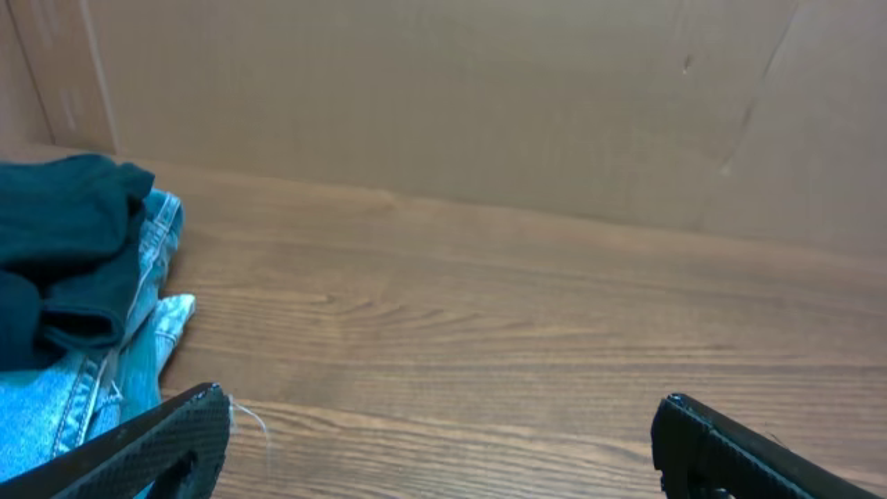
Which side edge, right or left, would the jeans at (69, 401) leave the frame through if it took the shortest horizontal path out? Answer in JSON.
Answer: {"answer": "left"}
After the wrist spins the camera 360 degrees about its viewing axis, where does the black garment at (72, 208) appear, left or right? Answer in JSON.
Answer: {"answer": "left"}
